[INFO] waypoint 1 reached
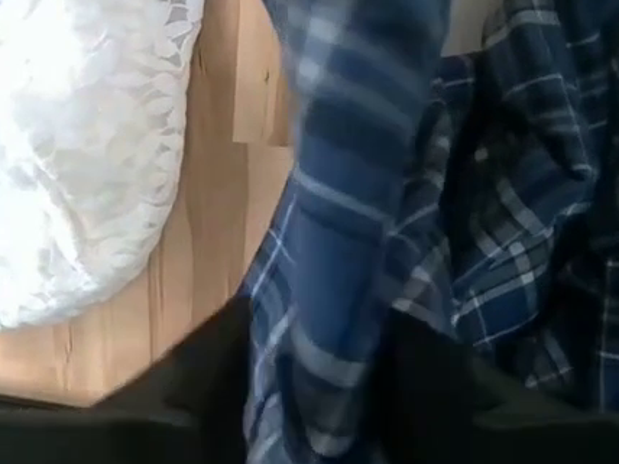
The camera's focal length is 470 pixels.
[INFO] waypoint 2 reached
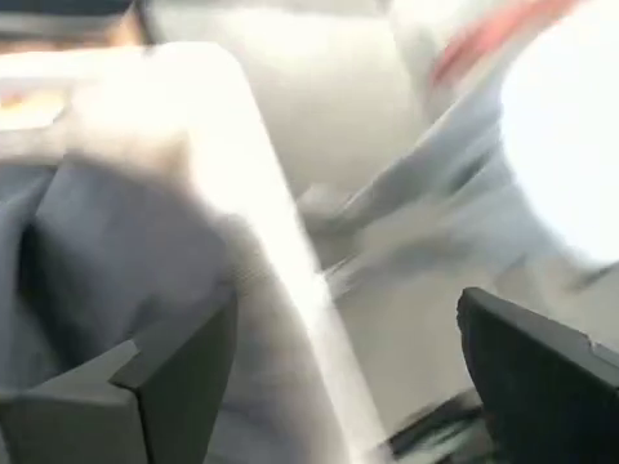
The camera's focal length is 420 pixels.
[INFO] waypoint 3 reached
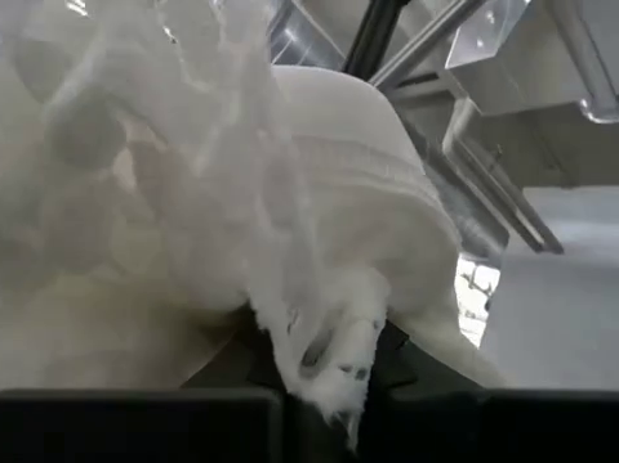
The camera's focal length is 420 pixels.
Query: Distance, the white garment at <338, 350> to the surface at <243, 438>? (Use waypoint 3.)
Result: 4.2 centimeters
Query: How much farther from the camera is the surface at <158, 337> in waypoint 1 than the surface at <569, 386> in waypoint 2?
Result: 28.2 centimeters
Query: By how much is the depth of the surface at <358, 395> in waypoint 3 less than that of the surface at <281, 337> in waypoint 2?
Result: 20.7 centimeters
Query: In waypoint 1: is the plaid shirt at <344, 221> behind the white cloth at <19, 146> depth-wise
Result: no
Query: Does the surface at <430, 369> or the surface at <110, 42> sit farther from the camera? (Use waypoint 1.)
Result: the surface at <110, 42>
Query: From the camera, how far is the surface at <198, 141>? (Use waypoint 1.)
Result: 30.0 centimeters
